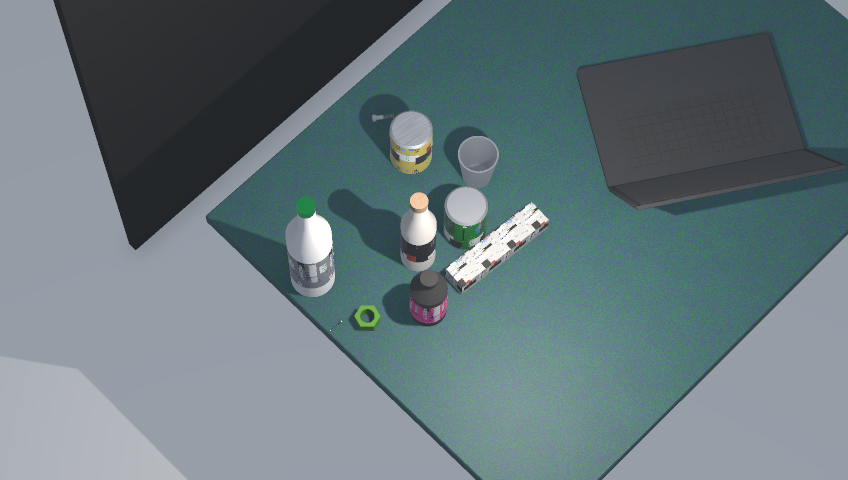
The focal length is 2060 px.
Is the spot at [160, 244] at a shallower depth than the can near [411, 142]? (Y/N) N
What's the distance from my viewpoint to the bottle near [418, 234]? 11.2 feet
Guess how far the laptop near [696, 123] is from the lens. 12.0 feet
